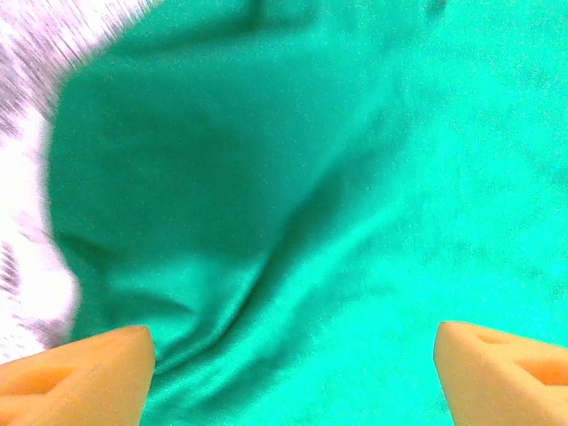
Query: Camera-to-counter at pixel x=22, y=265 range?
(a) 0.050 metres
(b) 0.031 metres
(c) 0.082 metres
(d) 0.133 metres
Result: d
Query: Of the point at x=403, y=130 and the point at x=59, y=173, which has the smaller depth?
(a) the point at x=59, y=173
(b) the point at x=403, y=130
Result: a
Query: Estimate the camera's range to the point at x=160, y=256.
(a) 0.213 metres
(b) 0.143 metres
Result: b
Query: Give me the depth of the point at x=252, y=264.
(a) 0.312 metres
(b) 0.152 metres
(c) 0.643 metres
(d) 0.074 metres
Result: b
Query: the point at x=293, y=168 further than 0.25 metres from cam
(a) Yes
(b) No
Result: b
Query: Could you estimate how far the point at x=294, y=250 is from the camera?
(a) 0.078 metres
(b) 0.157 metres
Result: b
